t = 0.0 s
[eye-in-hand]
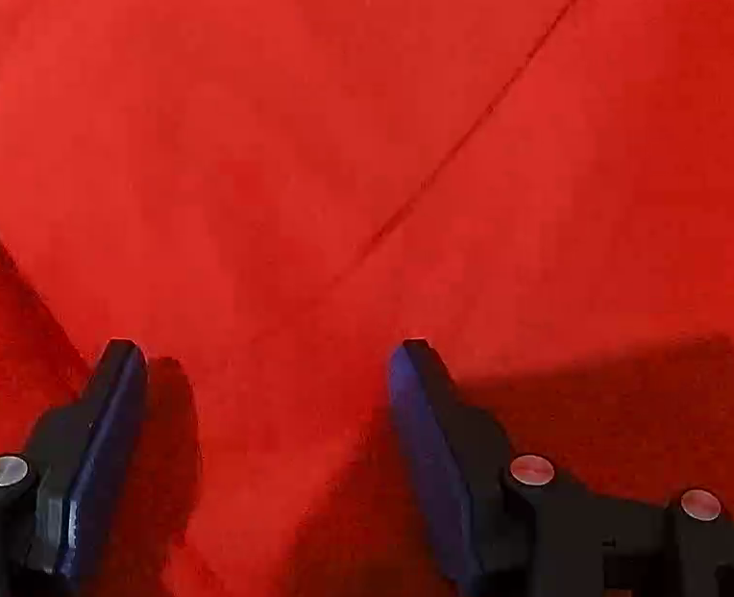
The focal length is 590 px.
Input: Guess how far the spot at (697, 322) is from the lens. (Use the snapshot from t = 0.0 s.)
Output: about 11.1 cm
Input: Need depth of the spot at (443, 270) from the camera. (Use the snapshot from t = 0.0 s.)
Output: about 12.1 cm
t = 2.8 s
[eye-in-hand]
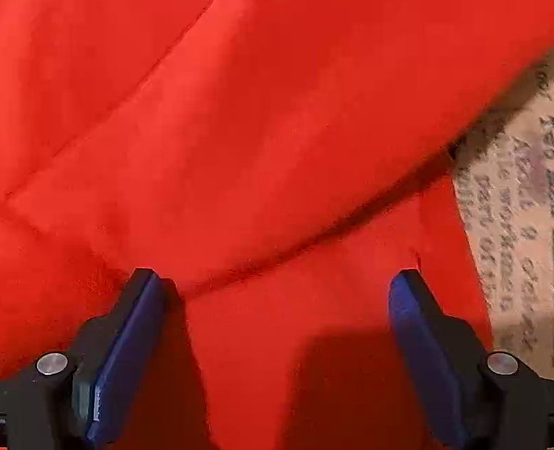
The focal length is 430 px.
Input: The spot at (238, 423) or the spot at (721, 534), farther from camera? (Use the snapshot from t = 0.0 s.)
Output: the spot at (238, 423)
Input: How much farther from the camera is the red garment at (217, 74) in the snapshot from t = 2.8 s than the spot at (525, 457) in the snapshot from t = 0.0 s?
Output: 5.3 cm
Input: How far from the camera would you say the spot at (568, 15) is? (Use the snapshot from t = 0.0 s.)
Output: about 12.0 cm
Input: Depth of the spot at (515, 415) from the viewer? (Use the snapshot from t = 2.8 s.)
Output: about 6.2 cm
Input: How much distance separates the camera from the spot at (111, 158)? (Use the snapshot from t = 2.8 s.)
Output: about 14.3 cm
